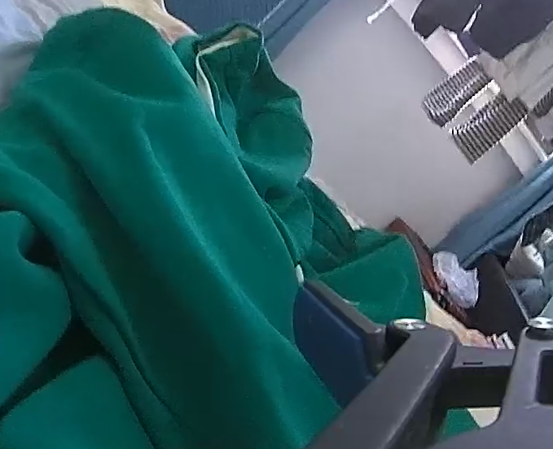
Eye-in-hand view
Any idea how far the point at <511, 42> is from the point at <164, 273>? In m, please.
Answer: 1.412m.
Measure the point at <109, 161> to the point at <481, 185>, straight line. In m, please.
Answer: 2.511m.
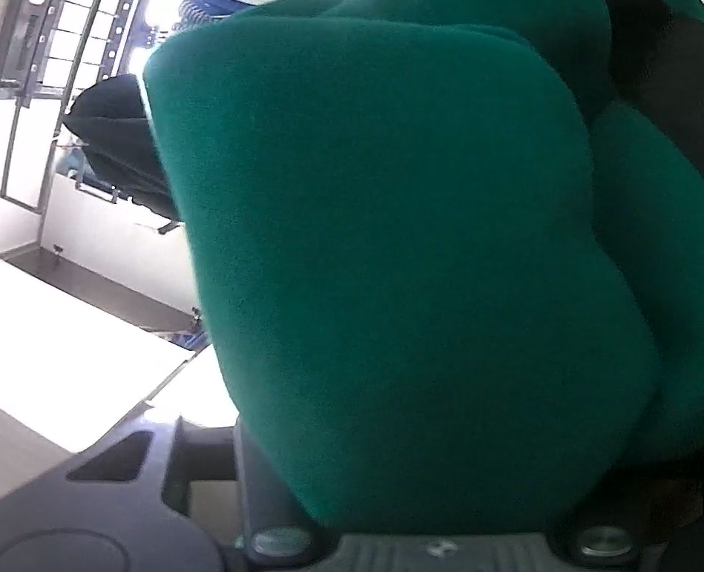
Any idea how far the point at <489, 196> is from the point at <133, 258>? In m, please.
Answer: 2.706m.
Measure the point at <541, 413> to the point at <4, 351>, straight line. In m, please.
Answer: 2.015m.
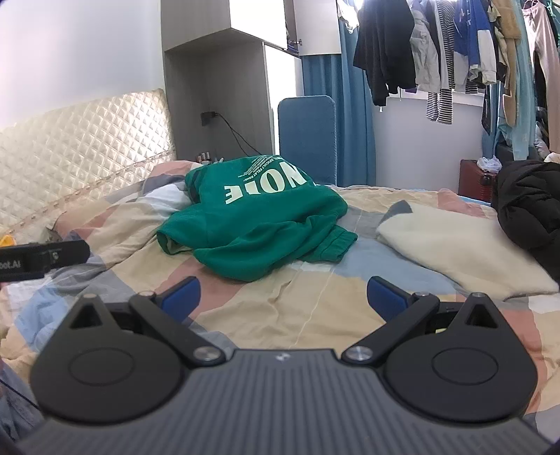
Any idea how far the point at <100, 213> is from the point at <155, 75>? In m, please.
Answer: 0.918m.
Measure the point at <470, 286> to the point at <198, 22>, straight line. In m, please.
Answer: 1.458m.
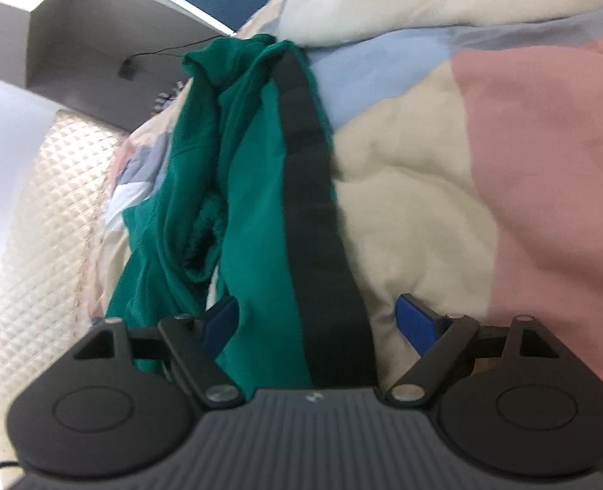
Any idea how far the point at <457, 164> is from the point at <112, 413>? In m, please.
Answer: 0.158m.
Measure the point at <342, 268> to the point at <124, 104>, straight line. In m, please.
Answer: 1.592m.
